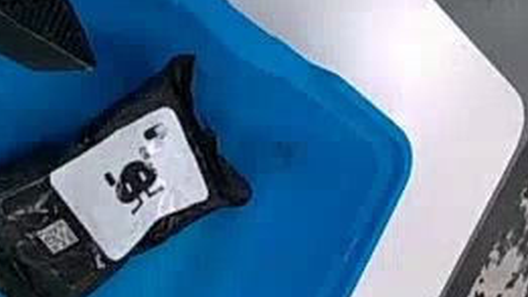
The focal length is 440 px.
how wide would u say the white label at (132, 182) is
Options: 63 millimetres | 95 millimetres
63 millimetres

